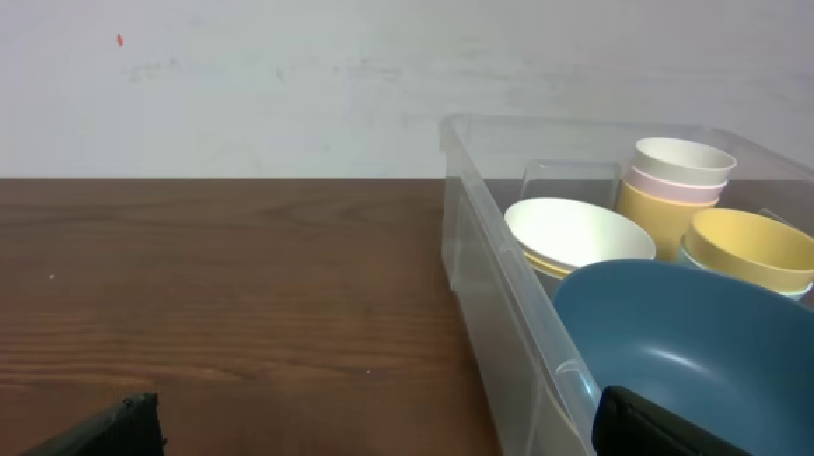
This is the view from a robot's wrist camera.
Question: For the container near (503, 151), what's the left/right correction for the gripper, in mm? Roughly is fine. Say it as you would aloud.
Answer: Right: one hundred twenty-six millimetres.

Question: L/R offset to the yellow cup near (663, 216) from the tips, in mm? Roughly is fine. Say it as you would aloud.
Answer: Right: two hundred forty-six millimetres.

Question: left or right of the jaws: the round yellow bowl near (740, 256)
Answer: Right.

Question: By how much should the gripper move forward to bring its tips level with the yellow cup near (663, 216), in mm? Roughly is fine. Say it as you would aloud.
Answer: Two hundred eighty-two millimetres.

Question: Closer to the TCP: the blue bowl near (688, 336) or the white bowl near (569, 231)?
Answer: The blue bowl.

